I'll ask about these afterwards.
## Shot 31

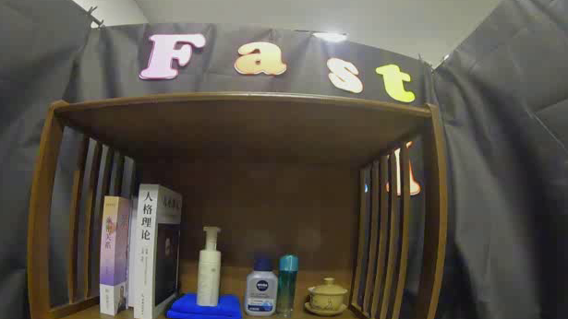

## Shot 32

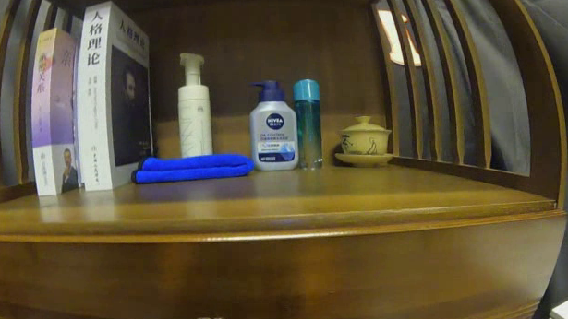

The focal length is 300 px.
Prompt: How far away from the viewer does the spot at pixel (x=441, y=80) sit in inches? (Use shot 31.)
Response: Approximately 58.0 inches

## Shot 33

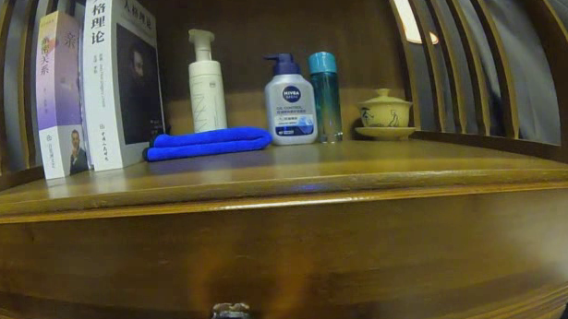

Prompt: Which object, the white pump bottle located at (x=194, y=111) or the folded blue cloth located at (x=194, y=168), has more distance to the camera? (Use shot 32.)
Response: The white pump bottle

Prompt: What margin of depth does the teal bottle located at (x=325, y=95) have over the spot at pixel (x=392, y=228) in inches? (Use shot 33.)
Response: Approximately 9.8 inches

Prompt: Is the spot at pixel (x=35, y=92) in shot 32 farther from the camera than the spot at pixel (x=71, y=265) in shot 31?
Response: No

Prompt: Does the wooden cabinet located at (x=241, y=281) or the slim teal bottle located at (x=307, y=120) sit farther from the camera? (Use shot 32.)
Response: The slim teal bottle

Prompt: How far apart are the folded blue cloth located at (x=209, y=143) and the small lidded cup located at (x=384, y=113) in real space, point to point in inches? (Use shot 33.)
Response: Approximately 9.0 inches

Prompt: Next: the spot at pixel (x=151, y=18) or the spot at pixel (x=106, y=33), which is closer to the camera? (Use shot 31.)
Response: The spot at pixel (x=106, y=33)

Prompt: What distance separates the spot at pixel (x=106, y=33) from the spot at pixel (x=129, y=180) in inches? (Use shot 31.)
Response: Approximately 42.2 inches

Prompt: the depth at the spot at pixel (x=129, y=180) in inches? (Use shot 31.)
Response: Approximately 25.1 inches

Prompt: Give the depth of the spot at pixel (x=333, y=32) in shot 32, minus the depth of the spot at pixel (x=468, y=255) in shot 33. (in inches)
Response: 14.5 inches

